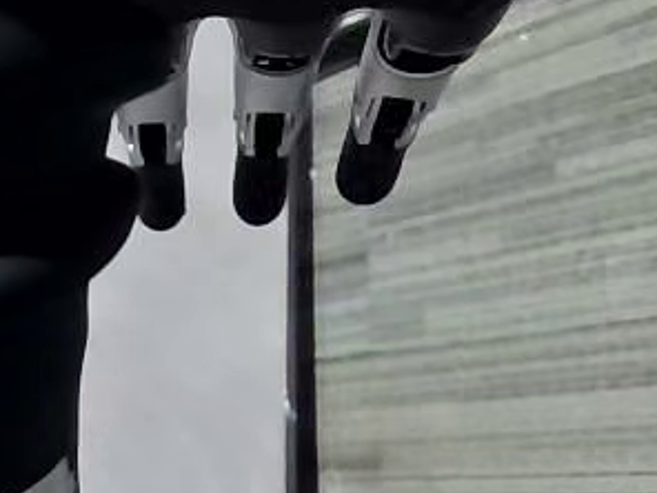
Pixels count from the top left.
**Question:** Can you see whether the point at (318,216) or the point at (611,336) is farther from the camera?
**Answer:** the point at (318,216)

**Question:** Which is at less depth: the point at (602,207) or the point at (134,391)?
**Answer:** the point at (134,391)

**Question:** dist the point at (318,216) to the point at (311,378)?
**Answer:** 7.9 inches

